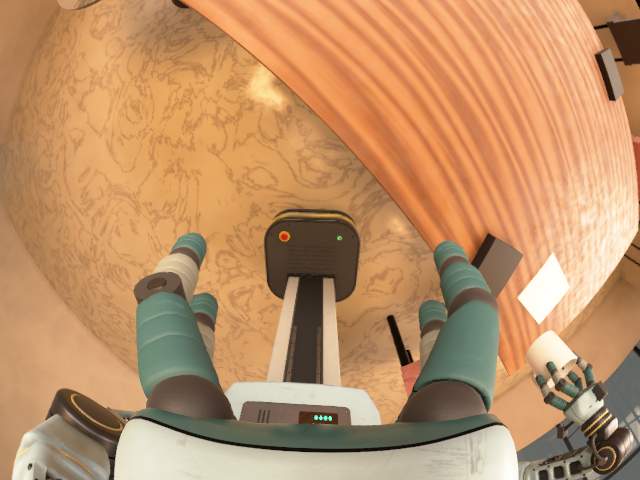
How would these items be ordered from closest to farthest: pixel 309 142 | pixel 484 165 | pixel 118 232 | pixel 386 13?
pixel 386 13 → pixel 484 165 → pixel 309 142 → pixel 118 232

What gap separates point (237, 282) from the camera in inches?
57.98

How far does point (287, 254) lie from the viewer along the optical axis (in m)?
1.118

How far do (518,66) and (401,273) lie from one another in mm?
1241

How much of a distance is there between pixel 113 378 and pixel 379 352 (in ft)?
9.121

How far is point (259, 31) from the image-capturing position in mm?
378

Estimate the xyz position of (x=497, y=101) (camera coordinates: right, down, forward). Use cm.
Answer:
(41.9, -32.7, 41.5)

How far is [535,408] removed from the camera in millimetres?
1622

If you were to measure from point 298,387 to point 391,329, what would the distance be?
117.3 cm

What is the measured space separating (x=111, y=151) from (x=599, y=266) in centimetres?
274.7

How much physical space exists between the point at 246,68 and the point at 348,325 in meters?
1.651

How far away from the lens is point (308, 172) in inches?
47.90

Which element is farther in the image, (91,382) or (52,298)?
(52,298)

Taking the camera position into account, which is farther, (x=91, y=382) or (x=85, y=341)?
(x=85, y=341)

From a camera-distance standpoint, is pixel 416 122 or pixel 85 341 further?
pixel 85 341

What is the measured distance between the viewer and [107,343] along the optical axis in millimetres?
1863

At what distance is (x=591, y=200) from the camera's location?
48.5 cm

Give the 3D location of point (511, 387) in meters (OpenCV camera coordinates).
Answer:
(2.440, 1.880, 2.090)

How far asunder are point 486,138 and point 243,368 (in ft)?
7.025

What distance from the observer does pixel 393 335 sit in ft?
4.555

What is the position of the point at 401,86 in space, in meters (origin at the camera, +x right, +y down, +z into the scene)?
(0.167, -0.315, 0.423)

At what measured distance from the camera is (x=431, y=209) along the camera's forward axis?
1.717 feet

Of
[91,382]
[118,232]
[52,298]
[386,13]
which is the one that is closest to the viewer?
[386,13]
